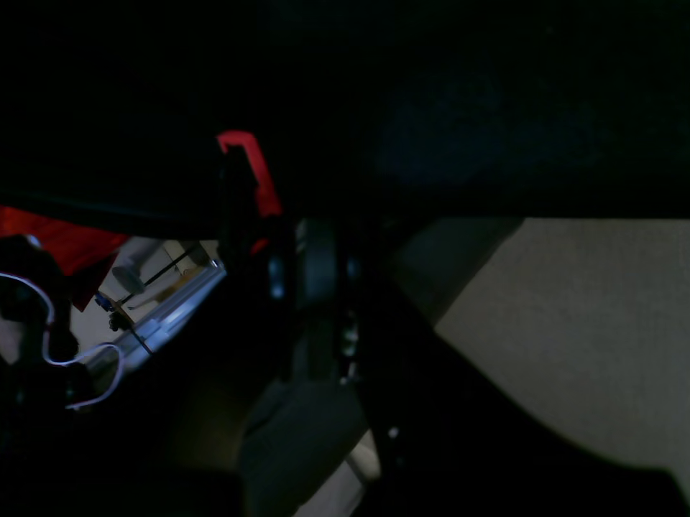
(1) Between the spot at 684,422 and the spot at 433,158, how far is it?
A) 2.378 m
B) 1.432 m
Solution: B
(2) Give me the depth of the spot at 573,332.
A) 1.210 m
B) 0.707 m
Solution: A
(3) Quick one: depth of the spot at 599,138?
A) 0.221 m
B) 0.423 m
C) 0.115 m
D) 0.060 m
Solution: C
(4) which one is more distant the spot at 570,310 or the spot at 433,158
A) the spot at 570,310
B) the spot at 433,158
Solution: A
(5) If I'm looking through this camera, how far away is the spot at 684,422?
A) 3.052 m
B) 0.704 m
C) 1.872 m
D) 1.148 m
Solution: D
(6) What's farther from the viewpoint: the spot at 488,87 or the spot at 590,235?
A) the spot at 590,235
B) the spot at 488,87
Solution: A
